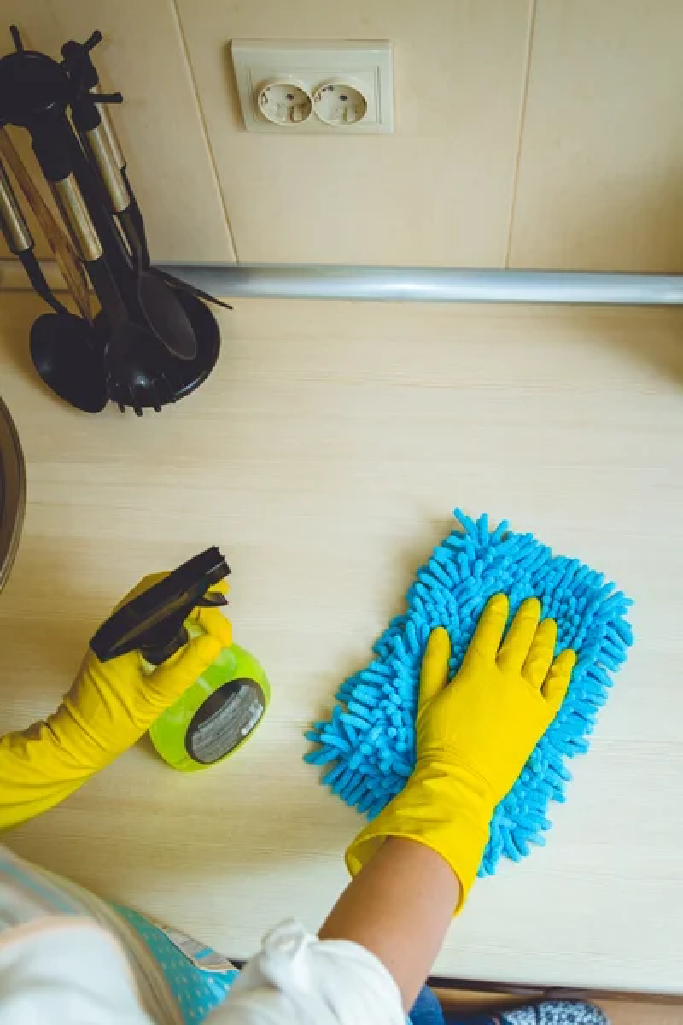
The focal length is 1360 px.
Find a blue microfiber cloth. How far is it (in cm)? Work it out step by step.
Location: (460, 605)
Endpoints: (350, 803), (579, 564)
Span in pixels = √((579 − 350)² + (803 − 564)²) = 331 px
Real span ≈ 26.2 cm
Depth = focal length × real span ÷ span in pixels = 1360 × 26.2 ÷ 331 = 107.6 cm
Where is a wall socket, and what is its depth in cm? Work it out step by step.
Location: (315, 86)
Endpoints: (236, 79), (391, 93)
Span in pixels = √((391 − 236)² + (93 − 79)²) = 156 px
Real span ≈ 13.0 cm
Depth = focal length × real span ÷ span in pixels = 1360 × 13.0 ÷ 156 = 113.3 cm
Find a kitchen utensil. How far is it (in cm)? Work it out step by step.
Location: (123, 204)
Endpoints: (69, 43), (178, 357)
Span in pixels = √((178 − 69)² + (357 − 43)²) = 332 px
Real span ≈ 27.6 cm
Depth = focal length × real span ÷ span in pixels = 1360 × 27.6 ÷ 332 = 113.1 cm
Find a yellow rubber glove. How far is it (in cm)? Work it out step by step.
Location: (473, 735)
Endpoints: (357, 872), (535, 598)
Span in pixels = √((535 − 357)² + (872 − 598)²) = 327 px
Real span ≈ 24.8 cm
Depth = focal length × real span ÷ span in pixels = 1360 × 24.8 ÷ 327 = 103.1 cm
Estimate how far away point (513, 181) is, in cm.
119.6
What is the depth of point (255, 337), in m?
1.283
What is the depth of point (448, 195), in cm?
121.5
